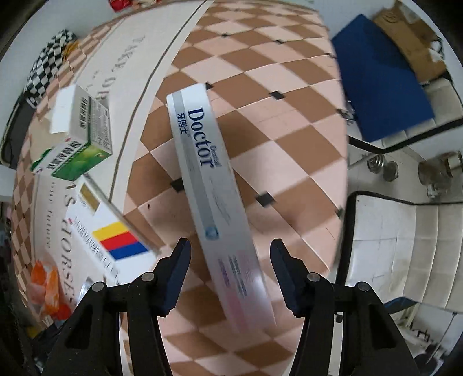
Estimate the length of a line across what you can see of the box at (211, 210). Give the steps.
Actual size ≈ 2.9 cm
Endpoints: (192, 216), (241, 202)
Size in the image = √((241 - 192)² + (216 - 202)²) = 51 px
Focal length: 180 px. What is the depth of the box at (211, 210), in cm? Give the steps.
Depth = focal length × actual size / size in the image = 180 × 2.9 / 51 = 10.2 cm
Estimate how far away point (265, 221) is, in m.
0.159
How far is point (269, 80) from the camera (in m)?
0.171
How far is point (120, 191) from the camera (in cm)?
16.8
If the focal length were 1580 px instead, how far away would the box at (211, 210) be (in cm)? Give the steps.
Depth = focal length × actual size / size in the image = 1580 × 2.9 / 51 = 89.8 cm
